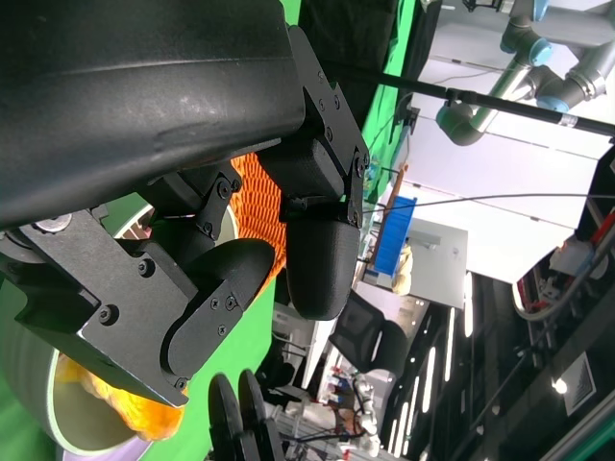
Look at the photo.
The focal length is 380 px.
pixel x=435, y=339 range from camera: 5.55 metres
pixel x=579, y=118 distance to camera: 0.77 metres
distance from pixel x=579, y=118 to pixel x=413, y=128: 1.18 metres
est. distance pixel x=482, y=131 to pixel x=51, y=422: 1.59 metres
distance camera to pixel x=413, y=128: 1.91 metres
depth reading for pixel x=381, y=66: 0.84 metres
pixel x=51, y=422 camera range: 0.19 metres
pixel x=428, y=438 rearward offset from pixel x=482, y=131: 3.75 metres
